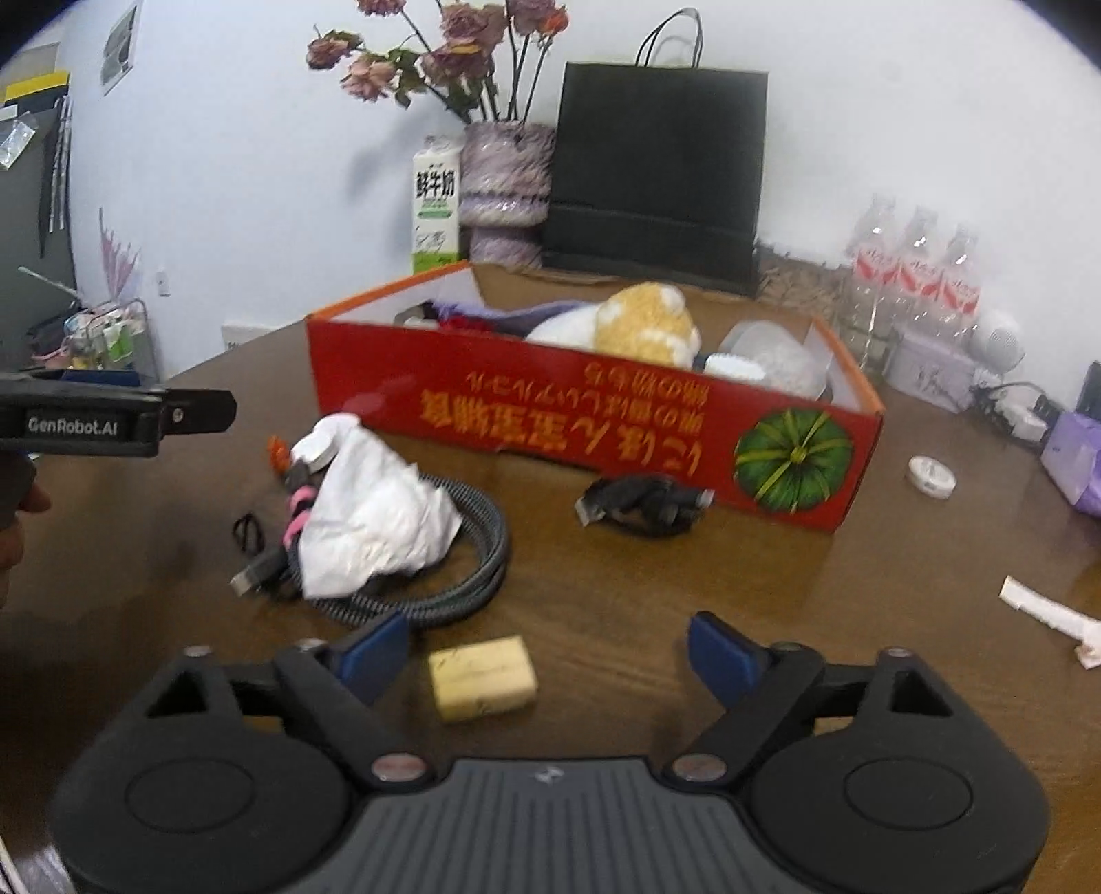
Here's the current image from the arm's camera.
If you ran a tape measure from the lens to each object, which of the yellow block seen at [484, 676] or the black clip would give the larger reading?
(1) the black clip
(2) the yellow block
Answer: (1)
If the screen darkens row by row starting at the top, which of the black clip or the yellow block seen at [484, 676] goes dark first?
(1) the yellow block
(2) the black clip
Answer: (2)
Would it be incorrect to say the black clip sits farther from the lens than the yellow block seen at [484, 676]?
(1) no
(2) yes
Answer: (1)
